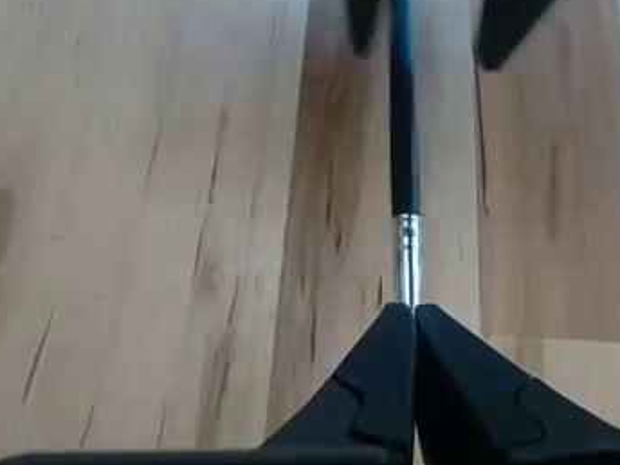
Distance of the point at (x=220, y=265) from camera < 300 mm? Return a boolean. True
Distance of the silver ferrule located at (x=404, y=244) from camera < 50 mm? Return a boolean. False
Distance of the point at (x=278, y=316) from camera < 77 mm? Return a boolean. False
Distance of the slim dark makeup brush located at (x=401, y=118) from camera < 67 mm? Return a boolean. False
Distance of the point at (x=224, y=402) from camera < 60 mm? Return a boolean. False
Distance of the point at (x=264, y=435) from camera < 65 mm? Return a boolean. False
